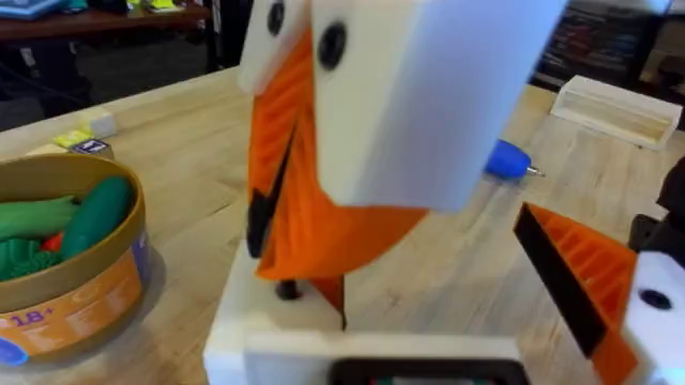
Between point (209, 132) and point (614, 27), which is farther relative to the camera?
point (614, 27)

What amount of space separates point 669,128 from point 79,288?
86.0 cm

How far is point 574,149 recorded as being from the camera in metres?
0.654

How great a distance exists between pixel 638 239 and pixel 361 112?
50.7 cm

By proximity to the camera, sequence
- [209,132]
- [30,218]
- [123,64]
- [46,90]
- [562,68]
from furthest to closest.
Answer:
[123,64]
[562,68]
[46,90]
[209,132]
[30,218]

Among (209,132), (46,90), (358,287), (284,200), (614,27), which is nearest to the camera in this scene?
(284,200)

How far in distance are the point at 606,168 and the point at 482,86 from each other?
658mm

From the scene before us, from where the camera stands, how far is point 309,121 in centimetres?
11.3

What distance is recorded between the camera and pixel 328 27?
0.091m

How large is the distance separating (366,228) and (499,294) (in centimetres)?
32.4

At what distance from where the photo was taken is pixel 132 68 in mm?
2928

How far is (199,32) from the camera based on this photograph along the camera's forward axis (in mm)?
3491

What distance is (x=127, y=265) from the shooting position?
27.1 centimetres

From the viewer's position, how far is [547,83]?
1.831 meters

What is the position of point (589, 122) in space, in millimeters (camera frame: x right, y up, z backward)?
(472, 140, -737)

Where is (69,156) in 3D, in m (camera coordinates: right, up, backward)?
(-0.217, 0.032, -0.313)

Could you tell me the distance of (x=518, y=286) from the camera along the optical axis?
0.388 meters

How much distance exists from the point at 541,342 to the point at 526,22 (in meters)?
0.338

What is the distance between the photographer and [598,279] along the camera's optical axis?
0.315ft

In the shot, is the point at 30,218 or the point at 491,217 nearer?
the point at 30,218

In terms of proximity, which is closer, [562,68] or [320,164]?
[320,164]

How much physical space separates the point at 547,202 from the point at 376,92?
51.2 cm

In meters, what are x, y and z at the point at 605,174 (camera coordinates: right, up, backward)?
(0.405, 0.033, -0.594)
